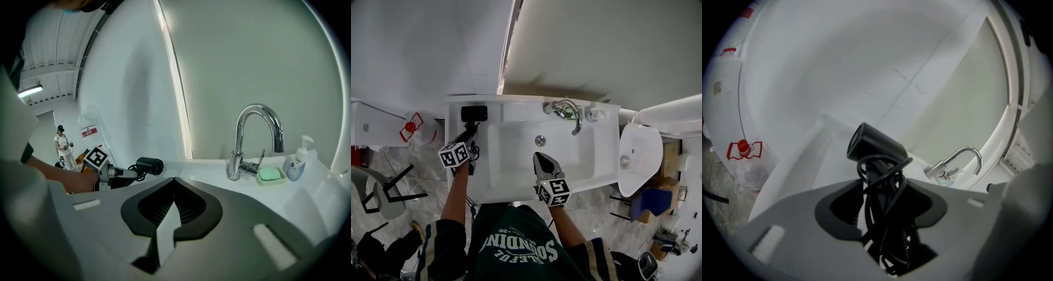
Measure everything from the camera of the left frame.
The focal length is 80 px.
Input: Tell me the depth offset from pixel (105, 183) to pixel (120, 76). I need it in cm.
Output: roughly 23.9 cm
Input: Please report the distance between the lens and pixel (149, 79). I need it in cm.
Output: roughly 35.0 cm
Input: I want to know how far pixel (223, 72) is from the camera. I need it in cm.
Output: roughly 30.7 cm
Input: Report the depth value at the hair dryer near (149, 165). I need it in cm.
Output: roughly 33.1 cm
